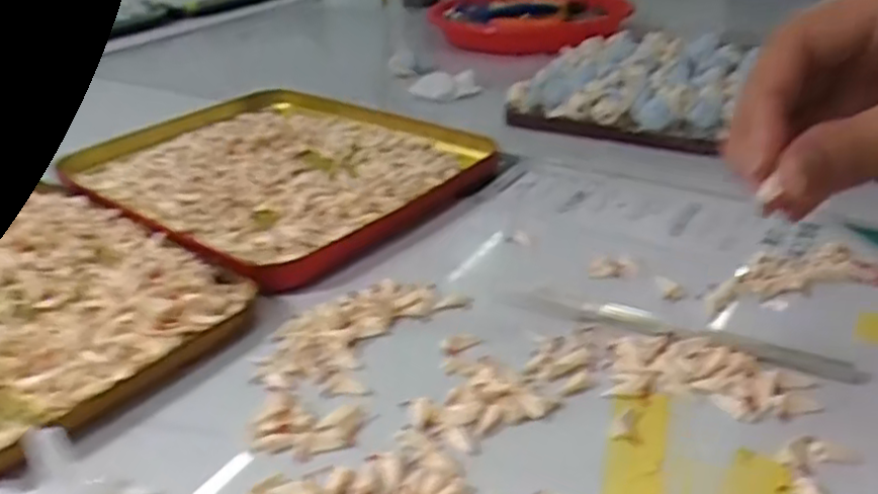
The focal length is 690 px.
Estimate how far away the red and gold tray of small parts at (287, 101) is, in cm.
46.5
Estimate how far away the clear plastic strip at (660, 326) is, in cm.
28.8
